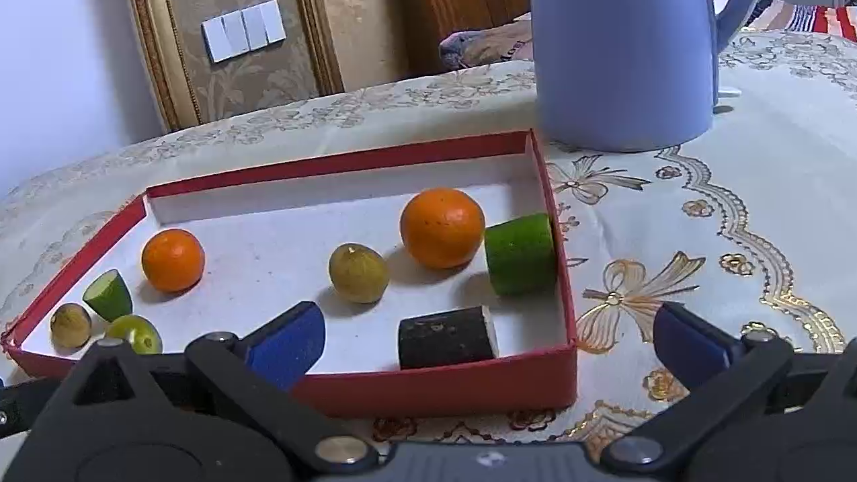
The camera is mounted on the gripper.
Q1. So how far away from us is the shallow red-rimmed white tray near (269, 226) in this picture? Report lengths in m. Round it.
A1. I'd estimate 0.32 m.

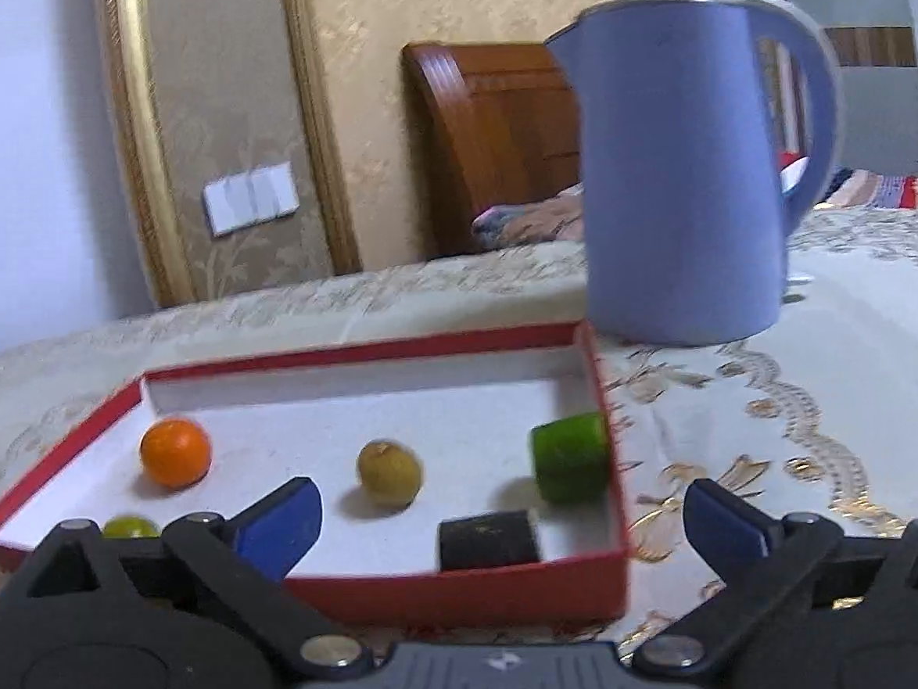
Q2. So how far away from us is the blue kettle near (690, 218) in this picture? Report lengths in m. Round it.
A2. I'd estimate 0.35 m.

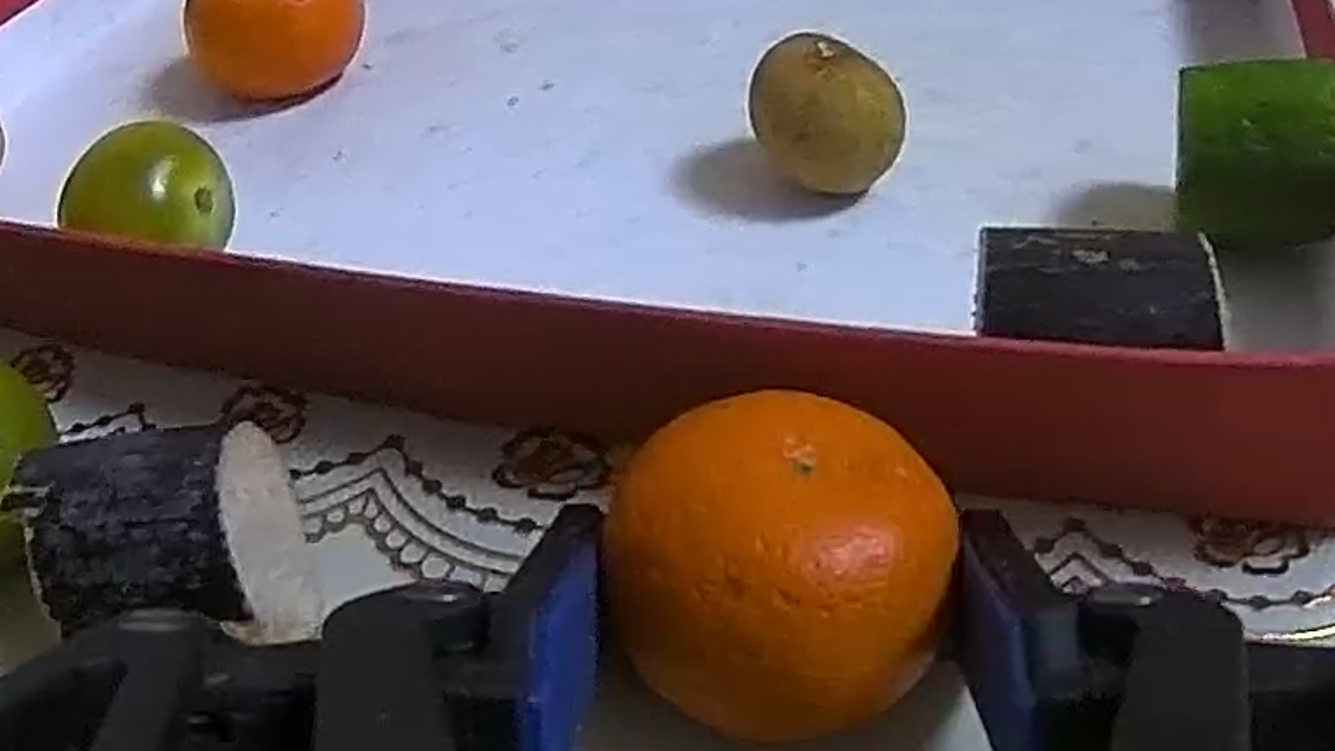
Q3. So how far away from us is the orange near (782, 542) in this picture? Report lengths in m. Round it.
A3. I'd estimate 0.12 m.

